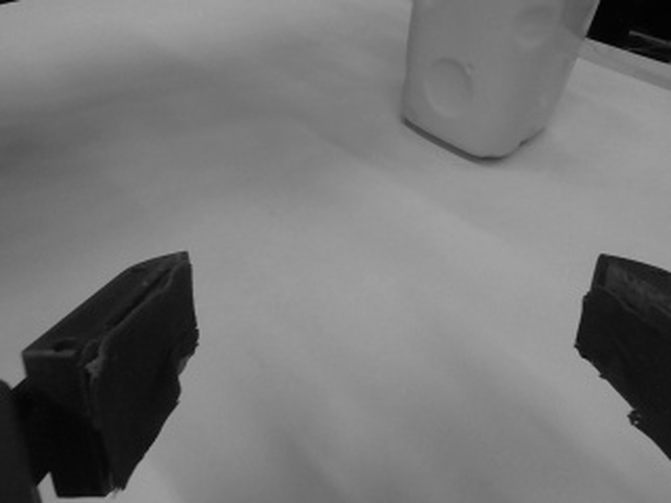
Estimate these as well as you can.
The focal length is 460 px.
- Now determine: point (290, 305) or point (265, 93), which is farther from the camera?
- Point (265, 93).
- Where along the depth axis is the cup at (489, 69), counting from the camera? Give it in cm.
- 23.3 centimetres.
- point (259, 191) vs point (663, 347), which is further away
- Point (259, 191).
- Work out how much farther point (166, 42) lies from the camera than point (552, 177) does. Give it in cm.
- 11.6 centimetres.
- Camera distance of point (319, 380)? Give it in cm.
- 18.3 centimetres.
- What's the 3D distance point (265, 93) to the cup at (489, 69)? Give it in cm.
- 16.5 centimetres.
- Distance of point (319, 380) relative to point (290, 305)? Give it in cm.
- 4.0 centimetres.
